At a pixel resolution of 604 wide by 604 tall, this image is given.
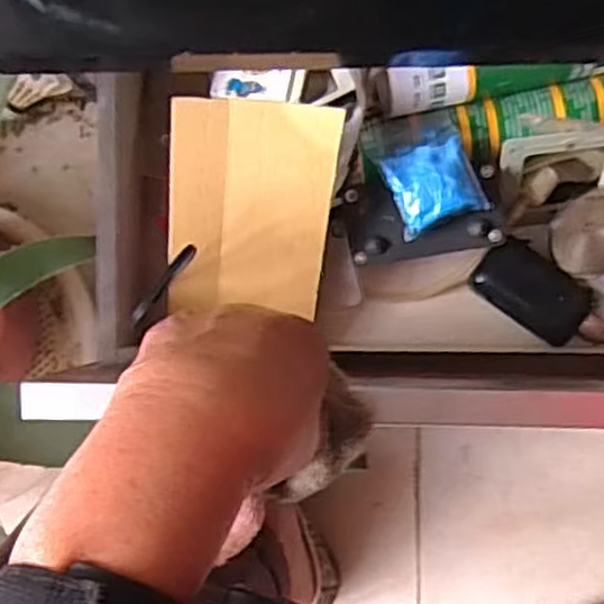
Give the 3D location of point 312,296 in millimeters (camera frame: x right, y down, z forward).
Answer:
(7, -3, 509)

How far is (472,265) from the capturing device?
0.540 metres

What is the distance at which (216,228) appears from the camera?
48.1 centimetres

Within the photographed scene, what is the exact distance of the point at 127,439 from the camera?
0.243 metres

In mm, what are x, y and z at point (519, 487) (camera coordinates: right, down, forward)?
(187, 161, 675)

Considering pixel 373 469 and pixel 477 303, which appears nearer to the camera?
pixel 477 303

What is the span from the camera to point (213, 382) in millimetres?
261

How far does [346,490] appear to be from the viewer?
2.215 ft

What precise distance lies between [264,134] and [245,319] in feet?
0.563

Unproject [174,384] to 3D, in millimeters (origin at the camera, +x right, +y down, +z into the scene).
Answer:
(-43, 28, 258)

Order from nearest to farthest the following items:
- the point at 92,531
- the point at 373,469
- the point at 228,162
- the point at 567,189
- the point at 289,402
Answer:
the point at 92,531 → the point at 289,402 → the point at 228,162 → the point at 567,189 → the point at 373,469

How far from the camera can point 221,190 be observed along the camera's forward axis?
467 millimetres

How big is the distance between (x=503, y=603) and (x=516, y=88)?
1.418 ft

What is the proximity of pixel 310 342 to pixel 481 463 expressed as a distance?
0.407 meters

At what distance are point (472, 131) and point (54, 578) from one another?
1.272ft

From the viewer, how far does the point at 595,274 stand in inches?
20.71

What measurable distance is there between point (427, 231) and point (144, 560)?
0.324 metres

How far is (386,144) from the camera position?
0.510 metres

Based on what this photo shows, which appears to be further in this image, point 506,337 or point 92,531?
point 506,337

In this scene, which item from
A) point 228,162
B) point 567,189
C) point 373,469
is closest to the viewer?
point 228,162

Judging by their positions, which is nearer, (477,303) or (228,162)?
(228,162)

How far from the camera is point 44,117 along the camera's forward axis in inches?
27.47

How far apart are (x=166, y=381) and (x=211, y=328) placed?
4.3cm
